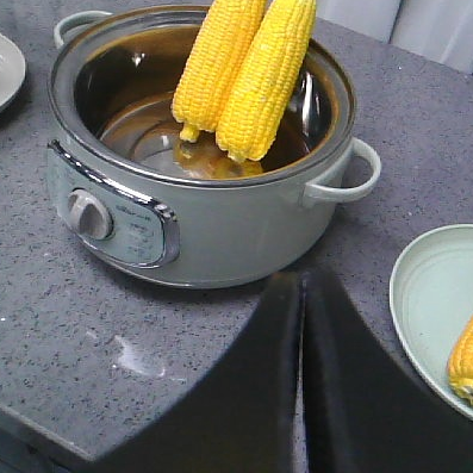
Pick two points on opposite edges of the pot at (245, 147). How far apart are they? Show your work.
Real size ≈ 23.6 cm
Endpoints: (49, 143), (374, 151)
Apparent size = √((374 − 49)² + (151 − 143)²) = 325 px
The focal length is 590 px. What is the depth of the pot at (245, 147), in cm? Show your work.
Depth = focal length × real size / apparent size = 590 × 23.6 / 325 = 42.8 cm
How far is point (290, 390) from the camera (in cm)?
7.6
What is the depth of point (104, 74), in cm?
49.5
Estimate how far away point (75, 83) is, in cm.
45.1
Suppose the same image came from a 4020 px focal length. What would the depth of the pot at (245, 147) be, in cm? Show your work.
Depth = focal length × real size / apparent size = 4020 × 23.6 / 325 = 291.9 cm
